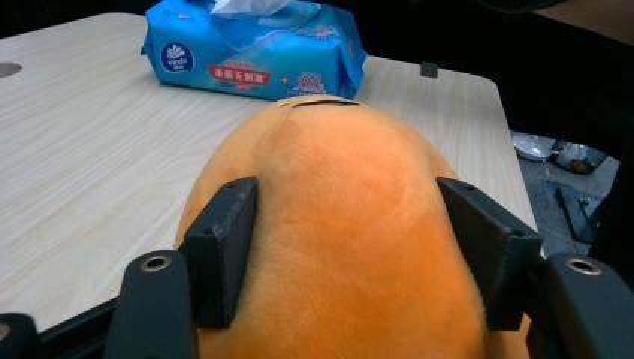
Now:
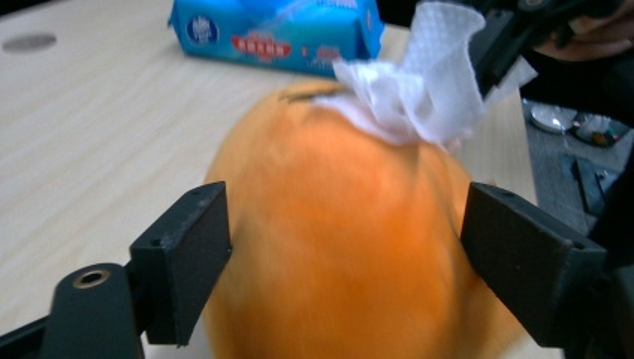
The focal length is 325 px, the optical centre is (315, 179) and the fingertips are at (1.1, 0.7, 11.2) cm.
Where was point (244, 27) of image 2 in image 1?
[221, 56]
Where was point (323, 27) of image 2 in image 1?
[303, 54]
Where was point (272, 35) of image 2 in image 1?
[251, 63]
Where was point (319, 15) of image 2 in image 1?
[299, 42]
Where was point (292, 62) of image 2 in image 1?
[272, 89]
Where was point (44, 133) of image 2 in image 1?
out of view
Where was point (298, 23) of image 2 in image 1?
[277, 50]
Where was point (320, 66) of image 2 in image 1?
[302, 93]
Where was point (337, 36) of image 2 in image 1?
[317, 63]
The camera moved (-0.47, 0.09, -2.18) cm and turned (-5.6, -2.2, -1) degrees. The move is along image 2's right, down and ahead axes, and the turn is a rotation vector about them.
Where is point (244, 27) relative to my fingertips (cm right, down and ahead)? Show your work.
Match in image 1: (221, 56)
Lens distortion: small
With the camera's turn undone = (221, 56) rotated by (5.6, 2.2, 1) degrees = (233, 18)
Disparity in x = 233 − 244 = -11 px
Pixels from centre = 233 − 315 = -82 px
Depth = (focal length × move right − pixels from centre × move ahead) / disparity = (325 × (-0.47) − (-82) × (-2.18)) / (-11) = (-152.75 − 178.76) / (-11) = -331.51 / (-11) = 30.1 cm
Right of the camera = (x − centre x) × depth / focal length = (244 − 315) × 30.1 / 325 = -6.6 cm
Down from the camera = (y − centre y) × depth / focal length = (27 − 179) × 30.1 / 325 = -14.1 cm
From the fingertips = (right, down, depth) − fingertips = (-6.6, -14.1, 30.1) − (1.1, 0.7, 11.2) = (-7.7, -14.8, 18.9) cm
Is that point where the fingertips would close? no
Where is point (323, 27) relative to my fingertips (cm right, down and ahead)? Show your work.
Match in image 1: (303, 54)
Lens distortion: small
With the camera's turn undone = (303, 54) rotated by (5.6, 2.2, 1) degrees = (318, 16)
Disparity in y = 16 − 27 = -11 px
Pixels from centre = 16 − 179 = -163 px
Depth = (focal length × move down − pixels from centre × move ahead) / disparity = (325 × 0.09 − (-163) × (-2.18)) / (-11) = (29.25 − 355.34) / (-11) = -326.09 / (-11) = 29.6 cm
Right of the camera = (x − centre x) × depth / focal length = (323 − 315) × 29.6 / 325 = 0.7 cm
Down from the camera = (y − centre y) × depth / focal length = (27 − 179) × 29.6 / 325 = -13.8 cm
From the fingertips = (right, down, depth) − fingertips = (0.7, -13.8, 29.6) − (1.1, 0.7, 11.2) = (-0.4, -14.5, 18.4) cm
Is that point where the fingertips would close? no
